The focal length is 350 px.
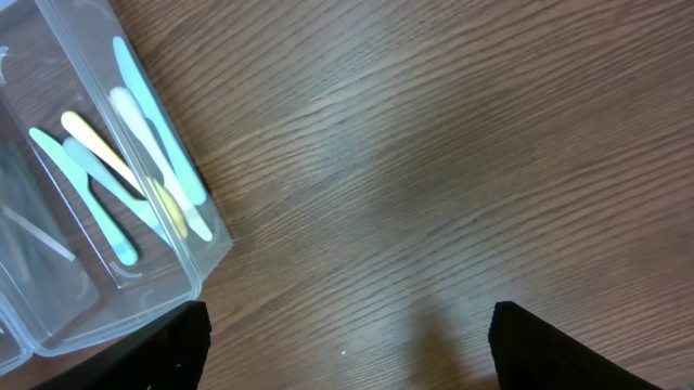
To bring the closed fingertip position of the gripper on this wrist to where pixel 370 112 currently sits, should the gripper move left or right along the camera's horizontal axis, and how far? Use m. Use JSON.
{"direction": "right", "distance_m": 0.025}

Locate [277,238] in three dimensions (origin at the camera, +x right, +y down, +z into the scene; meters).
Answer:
(-0.071, 0.048, 0.373)

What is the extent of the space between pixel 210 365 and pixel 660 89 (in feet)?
1.771

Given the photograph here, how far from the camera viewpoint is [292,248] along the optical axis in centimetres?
37.4

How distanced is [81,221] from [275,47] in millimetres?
294

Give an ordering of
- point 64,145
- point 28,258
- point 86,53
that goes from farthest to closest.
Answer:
point 28,258 > point 64,145 > point 86,53

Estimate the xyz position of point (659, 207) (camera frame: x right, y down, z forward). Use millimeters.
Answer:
(291, 13, 321)

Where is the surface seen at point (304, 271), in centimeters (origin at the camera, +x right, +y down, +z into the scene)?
(-4.3, 8.4, 37.9)

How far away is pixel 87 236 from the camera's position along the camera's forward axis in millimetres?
396

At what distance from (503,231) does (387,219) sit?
11.4cm

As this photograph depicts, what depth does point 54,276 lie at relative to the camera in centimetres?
40.6

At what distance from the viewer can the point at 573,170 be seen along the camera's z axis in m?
0.322

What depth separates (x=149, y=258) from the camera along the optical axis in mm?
393

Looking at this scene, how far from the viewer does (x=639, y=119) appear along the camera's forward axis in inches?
12.03

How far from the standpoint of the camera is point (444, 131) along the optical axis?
32.7 centimetres

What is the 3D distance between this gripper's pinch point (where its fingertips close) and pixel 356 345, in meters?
0.327

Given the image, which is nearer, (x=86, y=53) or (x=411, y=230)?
(x=86, y=53)

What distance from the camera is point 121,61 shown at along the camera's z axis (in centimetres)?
33.1

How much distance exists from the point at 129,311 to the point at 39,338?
7.9 cm

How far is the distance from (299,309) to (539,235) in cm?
26.0

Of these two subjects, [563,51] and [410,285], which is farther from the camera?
[410,285]

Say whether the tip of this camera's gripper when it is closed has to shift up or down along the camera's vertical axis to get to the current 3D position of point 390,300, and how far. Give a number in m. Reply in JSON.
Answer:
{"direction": "down", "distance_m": 0.079}

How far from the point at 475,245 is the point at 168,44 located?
0.359 m

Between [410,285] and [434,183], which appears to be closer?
[434,183]

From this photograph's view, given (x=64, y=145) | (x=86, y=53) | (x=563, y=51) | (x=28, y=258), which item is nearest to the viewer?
(x=86, y=53)

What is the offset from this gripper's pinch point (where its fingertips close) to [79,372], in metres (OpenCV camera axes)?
(-0.045, -0.005, -0.036)

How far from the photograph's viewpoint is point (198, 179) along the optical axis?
359mm
